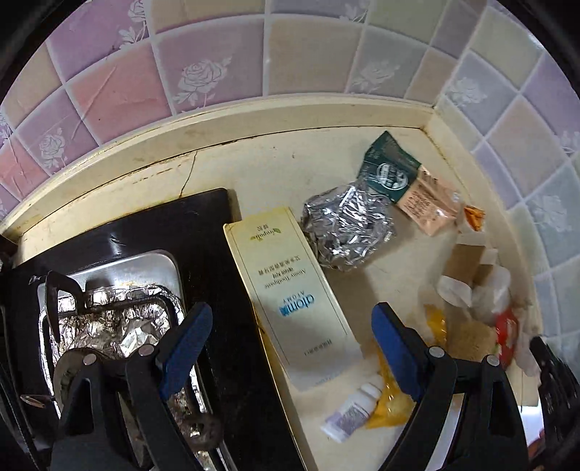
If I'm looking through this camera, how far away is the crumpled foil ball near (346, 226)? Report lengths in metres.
0.167 metres
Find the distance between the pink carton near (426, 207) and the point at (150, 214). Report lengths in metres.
0.275 metres
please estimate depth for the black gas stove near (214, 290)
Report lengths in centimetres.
17.0 centimetres
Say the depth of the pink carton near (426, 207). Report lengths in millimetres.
193 millimetres
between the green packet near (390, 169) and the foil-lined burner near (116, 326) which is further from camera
The green packet
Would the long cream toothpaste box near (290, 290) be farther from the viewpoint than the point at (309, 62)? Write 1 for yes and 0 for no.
0
